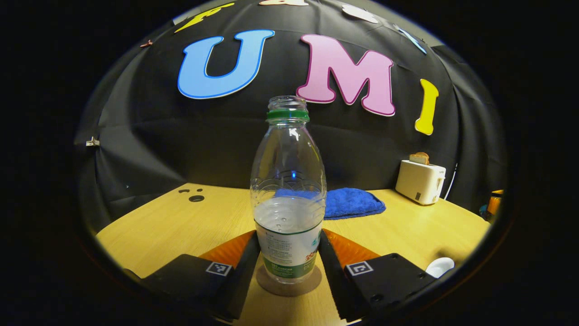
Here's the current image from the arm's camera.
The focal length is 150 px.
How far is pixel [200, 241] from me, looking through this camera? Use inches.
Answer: 8.4
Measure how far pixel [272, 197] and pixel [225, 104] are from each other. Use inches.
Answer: 15.0
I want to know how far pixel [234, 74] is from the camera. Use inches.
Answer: 12.1
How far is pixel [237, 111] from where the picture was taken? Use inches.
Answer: 14.3
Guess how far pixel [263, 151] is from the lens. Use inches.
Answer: 3.8
